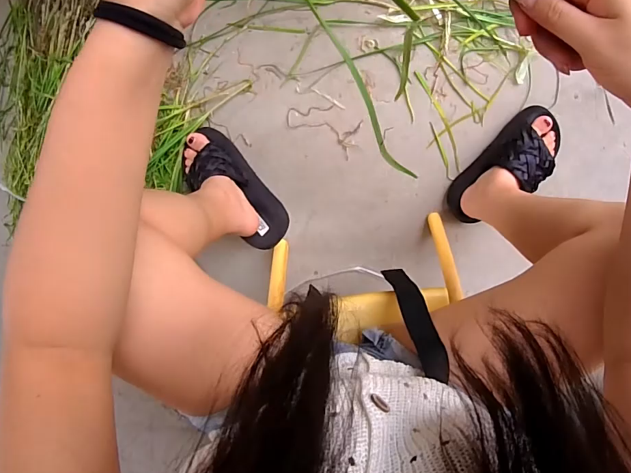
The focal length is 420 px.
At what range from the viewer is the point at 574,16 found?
16.3 cm

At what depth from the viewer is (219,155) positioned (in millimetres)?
682

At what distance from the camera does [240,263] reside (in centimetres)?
81.7

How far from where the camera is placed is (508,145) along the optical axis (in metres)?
0.621

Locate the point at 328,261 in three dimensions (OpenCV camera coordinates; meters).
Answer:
(0.025, 0.048, 0.806)

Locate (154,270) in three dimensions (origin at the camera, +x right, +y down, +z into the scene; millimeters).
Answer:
(-130, 28, 318)

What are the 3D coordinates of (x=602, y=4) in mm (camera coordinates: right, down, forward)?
(145, -118, 151)

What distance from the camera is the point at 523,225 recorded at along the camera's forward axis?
460mm

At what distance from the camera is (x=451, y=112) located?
66.9 cm

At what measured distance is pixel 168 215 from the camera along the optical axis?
1.282ft

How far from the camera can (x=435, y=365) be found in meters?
0.403

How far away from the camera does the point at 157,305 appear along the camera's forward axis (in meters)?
0.311
